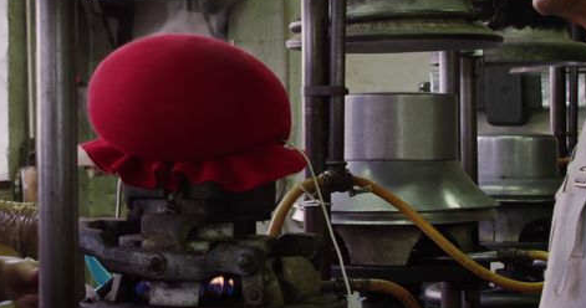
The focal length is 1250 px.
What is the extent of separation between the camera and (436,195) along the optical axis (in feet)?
7.76

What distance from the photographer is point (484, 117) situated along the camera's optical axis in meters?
6.13

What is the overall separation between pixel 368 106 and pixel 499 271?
3.40 feet

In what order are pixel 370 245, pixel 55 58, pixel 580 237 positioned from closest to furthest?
pixel 55 58 → pixel 580 237 → pixel 370 245

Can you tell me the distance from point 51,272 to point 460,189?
137 centimetres

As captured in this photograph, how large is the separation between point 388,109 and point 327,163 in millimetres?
353

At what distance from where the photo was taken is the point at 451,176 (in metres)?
2.43

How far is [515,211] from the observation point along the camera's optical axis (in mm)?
3391

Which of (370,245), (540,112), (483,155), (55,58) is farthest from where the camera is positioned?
(540,112)

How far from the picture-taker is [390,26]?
7.19 feet

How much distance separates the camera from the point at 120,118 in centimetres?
139

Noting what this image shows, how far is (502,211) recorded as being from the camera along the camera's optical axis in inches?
133

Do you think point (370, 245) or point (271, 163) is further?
point (370, 245)

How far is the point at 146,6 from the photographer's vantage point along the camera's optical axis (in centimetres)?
626

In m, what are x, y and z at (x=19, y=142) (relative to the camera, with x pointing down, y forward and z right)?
(-0.06, 6.00, -1.32)

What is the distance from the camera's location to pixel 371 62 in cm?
612

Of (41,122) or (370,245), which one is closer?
(41,122)

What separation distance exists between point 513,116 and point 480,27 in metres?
3.84

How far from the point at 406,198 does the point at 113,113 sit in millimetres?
1045

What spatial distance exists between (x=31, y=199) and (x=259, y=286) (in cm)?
303

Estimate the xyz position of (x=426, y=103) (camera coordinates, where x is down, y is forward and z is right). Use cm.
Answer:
(-10, 243, 26)

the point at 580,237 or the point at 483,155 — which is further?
the point at 483,155

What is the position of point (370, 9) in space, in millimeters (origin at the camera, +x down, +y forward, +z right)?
(-258, 2219, 137)
